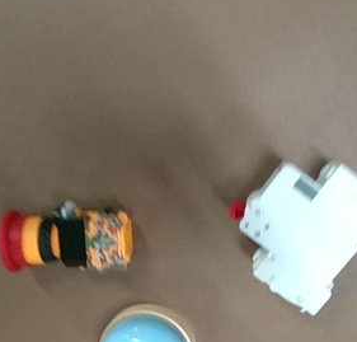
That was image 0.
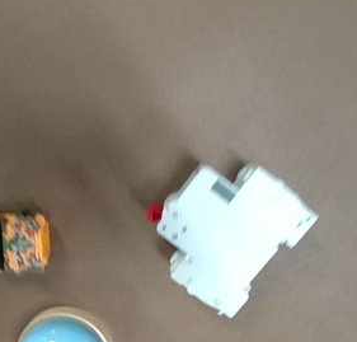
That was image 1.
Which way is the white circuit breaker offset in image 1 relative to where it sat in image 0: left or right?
left

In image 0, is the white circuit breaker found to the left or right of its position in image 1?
right

